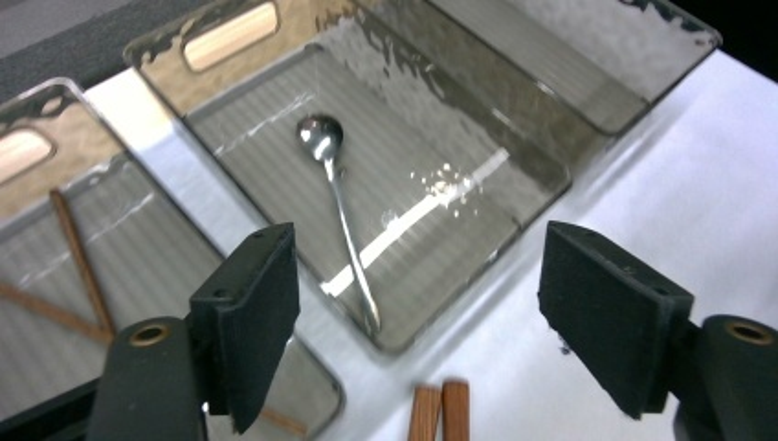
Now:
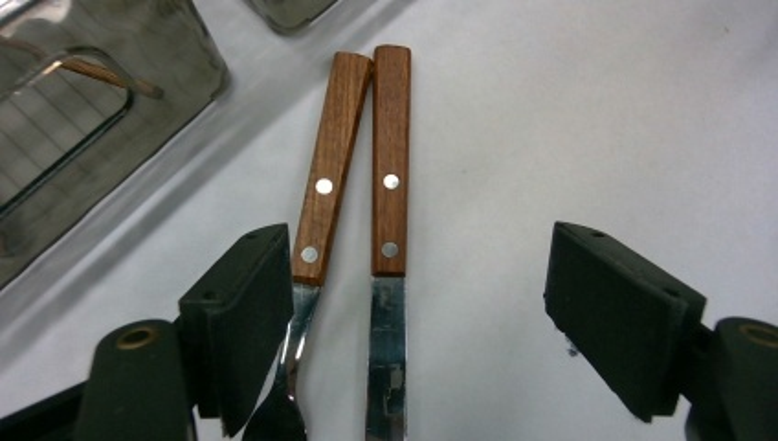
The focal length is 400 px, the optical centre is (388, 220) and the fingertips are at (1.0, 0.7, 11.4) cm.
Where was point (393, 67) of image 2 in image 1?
[457, 401]
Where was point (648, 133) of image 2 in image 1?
out of view
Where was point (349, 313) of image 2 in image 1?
out of view
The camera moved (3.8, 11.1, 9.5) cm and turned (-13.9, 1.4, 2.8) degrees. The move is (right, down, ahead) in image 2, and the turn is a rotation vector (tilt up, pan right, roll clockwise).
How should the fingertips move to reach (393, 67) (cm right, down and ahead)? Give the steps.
In image 1: (457, 401)
Lens distortion: small
Corrected for the turn = (457, 401) rotated by (13.9, -1.4, -2.8) degrees = (448, 290)
Disparity in y = 290 - 67 = 223 px
Pixels from centre = 290 - 220 = 70 px
Depth = (focal length * move down - pixels from centre * move ahead) / disparity = (400 * 11.1 - 70 * 9.5) / 223 = (4440 - 665) / 223 = 3775 / 223 = 16.9 cm
Right of the camera = (x - centre x) * depth / focal length = (393 - 388) * 16.9 / 400 = 0.2 cm
Down from the camera = (y - centre y) * depth / focal length = (67 - 220) * 16.9 / 400 = -6.5 cm
From the fingertips = (right, down, depth) - fingertips = (0.2, -6.5, 16.9) - (1.0, 0.7, 11.4) = (-0.8, -7.2, 5.5) cm
Is that point where the fingertips would close? no
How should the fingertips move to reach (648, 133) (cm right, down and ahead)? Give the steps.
In image 1: out of view, so can't triangulate
Estimated depth ≈ 18.1 cm
Right of the camera = (x - centre x) * depth / focal length = (648 - 388) * 18.1 / 400 = 11.8 cm
Down from the camera = (y - centre y) * depth / focal length = (133 - 220) * 18.1 / 400 = -3.9 cm
From the fingertips = (right, down, depth) - fingertips = (11.8, -3.9, 18.1) - (1.0, 0.7, 11.4) = (10.8, -4.6, 6.7) cm
Is that point where the fingertips would close? no
